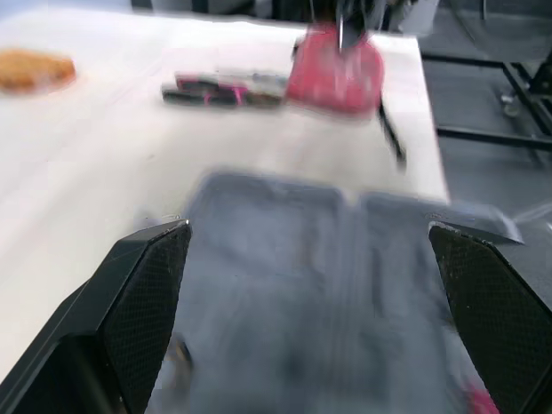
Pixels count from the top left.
Query: what depth is the spot at pixel (399, 290) at
Round it. Tell me briefly.
Result: Around 0.23 m.
Query: what depth is the spot at pixel (296, 61) at
Round it. Tell me briefly.
Result: Around 0.23 m.
Query: what depth is the spot at pixel (471, 258) at
Round it. Tell me briefly.
Result: Around 0.08 m.
Query: what depth is the spot at pixel (411, 88) at
Round it. Tell me briefly.
Result: Around 0.48 m.
Query: what depth is the spot at pixel (349, 86) at
Round it. Tell me briefly.
Result: Around 0.22 m.
Query: what depth is the spot at pixel (26, 75) at
Round it. Tell me briefly.
Result: Around 0.43 m.
Query: Tell me the distance between the camera and the spot at pixel (242, 244). Round it. Tell me briefly.
Result: 0.26 m, roughly.
Query: The spot at pixel (399, 290) from the spot at pixel (242, 244), distance? Round it. Answer in a sentence.
Result: It's about 0.11 m.
